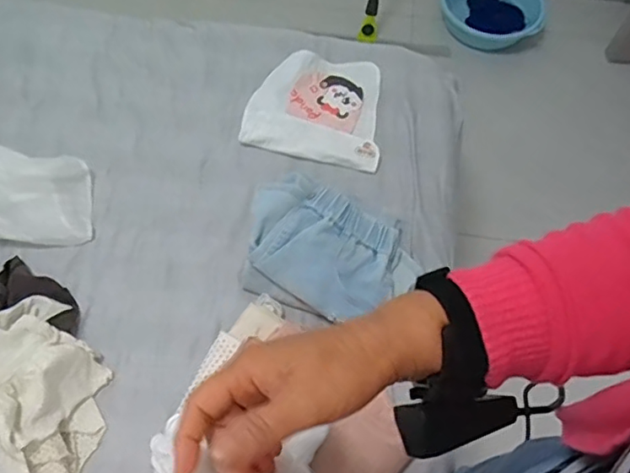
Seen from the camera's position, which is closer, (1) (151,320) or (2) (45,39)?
(1) (151,320)

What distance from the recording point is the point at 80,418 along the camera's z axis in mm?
725

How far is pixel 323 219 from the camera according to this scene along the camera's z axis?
79.7 centimetres

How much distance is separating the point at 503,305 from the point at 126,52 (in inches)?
35.22

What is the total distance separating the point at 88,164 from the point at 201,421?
0.69m

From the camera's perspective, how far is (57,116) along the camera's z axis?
94.8 centimetres

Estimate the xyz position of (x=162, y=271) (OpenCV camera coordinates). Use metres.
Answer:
(-0.225, 0.052, 0.842)

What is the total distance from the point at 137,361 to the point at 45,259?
0.21 meters

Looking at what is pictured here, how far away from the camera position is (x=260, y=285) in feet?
2.65

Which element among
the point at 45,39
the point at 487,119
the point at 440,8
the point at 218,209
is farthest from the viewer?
the point at 487,119

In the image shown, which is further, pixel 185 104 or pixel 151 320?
pixel 185 104

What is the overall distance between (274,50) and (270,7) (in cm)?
97.1

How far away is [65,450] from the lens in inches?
27.19

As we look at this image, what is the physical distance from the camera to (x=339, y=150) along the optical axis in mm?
950

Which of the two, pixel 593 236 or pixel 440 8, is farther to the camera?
pixel 440 8

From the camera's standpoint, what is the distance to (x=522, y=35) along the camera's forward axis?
184.5 centimetres

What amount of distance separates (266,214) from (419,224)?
243 mm

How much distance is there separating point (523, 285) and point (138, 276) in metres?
0.62

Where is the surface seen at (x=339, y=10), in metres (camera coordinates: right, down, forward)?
(0.074, -0.693, 1.787)

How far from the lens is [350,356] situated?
31.2cm

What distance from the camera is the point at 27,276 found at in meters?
0.78

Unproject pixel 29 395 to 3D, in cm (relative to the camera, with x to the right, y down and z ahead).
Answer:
(-34.8, 19.4, 68.6)

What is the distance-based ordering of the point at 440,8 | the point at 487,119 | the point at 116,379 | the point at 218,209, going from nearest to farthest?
the point at 116,379, the point at 218,209, the point at 440,8, the point at 487,119
